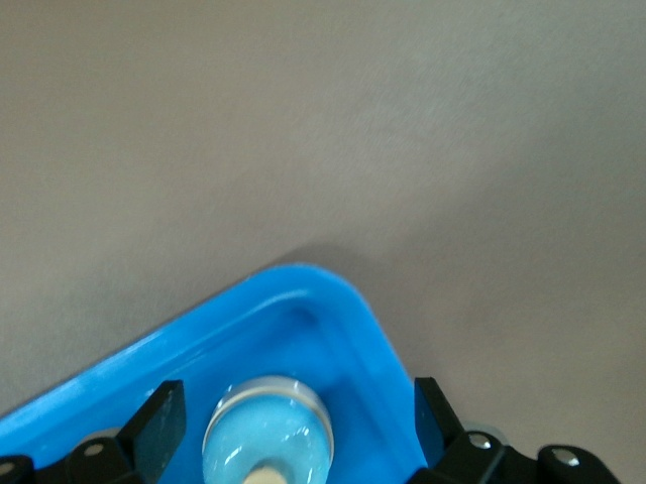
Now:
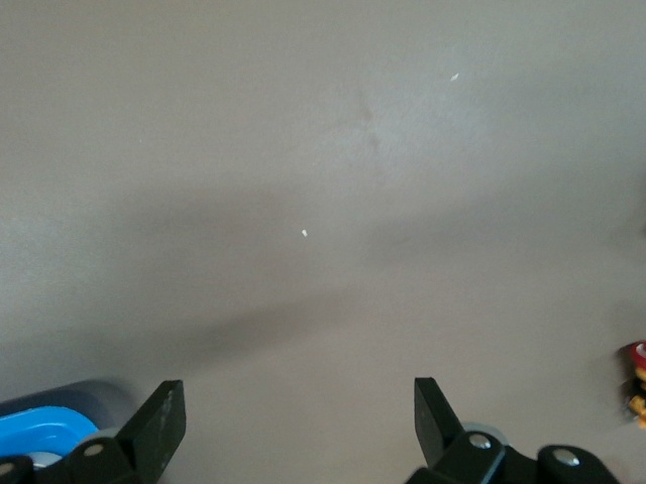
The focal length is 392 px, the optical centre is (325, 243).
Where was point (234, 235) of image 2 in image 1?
out of view
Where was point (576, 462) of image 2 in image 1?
on the gripper
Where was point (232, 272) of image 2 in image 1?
[449, 30]
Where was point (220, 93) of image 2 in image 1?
out of view
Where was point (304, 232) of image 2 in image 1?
out of view
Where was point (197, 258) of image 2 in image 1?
[394, 22]
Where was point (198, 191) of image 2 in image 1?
out of view
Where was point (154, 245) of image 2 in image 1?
[329, 17]
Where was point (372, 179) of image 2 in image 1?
out of view
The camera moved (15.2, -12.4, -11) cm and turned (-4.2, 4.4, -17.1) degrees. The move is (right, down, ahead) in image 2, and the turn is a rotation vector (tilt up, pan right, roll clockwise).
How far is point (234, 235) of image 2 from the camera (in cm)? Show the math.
Same point in image 1: out of view, so can't triangulate
Estimated depth ≈ 30.1 cm
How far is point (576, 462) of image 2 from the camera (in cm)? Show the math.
Same point in image 1: it moves with the camera, so can't triangulate
Estimated depth ≈ 9.2 cm
